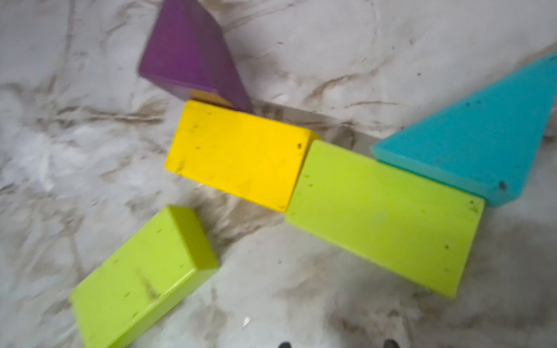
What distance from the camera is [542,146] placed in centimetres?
8.9

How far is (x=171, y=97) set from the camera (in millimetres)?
169

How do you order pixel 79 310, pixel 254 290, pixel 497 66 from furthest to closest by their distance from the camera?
pixel 79 310 > pixel 254 290 > pixel 497 66

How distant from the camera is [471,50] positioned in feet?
0.346

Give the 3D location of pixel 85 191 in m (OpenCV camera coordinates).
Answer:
(-0.097, 0.009, 0.184)

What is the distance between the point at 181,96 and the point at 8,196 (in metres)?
0.135

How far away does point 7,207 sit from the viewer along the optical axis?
0.210 m

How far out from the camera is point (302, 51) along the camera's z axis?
0.139 m

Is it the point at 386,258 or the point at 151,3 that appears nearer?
the point at 386,258

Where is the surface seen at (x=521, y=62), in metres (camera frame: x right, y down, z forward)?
(0.085, -0.037, 0.096)

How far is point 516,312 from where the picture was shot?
0.085 metres

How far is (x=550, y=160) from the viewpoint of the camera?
0.286ft

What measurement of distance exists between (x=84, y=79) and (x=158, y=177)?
0.268 feet

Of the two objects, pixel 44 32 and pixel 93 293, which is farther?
pixel 44 32

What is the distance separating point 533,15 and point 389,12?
0.052 metres

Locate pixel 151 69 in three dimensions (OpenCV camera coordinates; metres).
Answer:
(-0.047, -0.037, 0.133)

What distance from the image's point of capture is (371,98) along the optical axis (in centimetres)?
12.0

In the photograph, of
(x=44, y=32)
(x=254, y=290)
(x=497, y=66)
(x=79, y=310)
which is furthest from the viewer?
(x=44, y=32)

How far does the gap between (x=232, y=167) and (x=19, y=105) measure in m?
0.172

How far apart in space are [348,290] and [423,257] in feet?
0.110

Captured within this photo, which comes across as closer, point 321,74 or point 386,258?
point 386,258

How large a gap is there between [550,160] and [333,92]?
0.081 m

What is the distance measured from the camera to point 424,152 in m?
0.081
